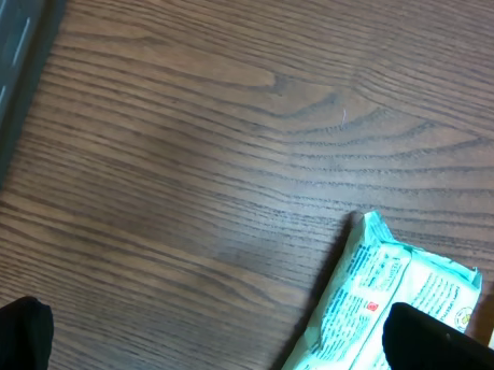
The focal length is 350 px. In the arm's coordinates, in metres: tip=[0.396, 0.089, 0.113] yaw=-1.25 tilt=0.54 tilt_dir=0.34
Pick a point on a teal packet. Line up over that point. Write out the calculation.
Teal packet: pixel (389, 273)
Where the gripper would land: (215, 265)
Gap right in the image ≈ 0.091 m
Gap up in the image ≈ 0.000 m
Image right, in the arm's axes = (cos(yaw), sin(yaw)) = (cos(-1.25), sin(-1.25)) = (0.315, -0.949)
Image up, in the arm's axes = (-sin(yaw), cos(yaw)) = (0.949, 0.315)
Move = gap right × image right + gap up × image up = 0.091 × (0.315, -0.949) + 0.000 × (0.949, 0.315) = (0.029, -0.086) m
New position = tip + move = (0.396, 0.089) + (0.029, -0.086) = (0.425, 0.003) m
Length of the move = √(0.029² + (-0.086)²) = 0.091 m
Lined up to begin with (within 0.02 m)? 0.091 ≥ 0.02, so no
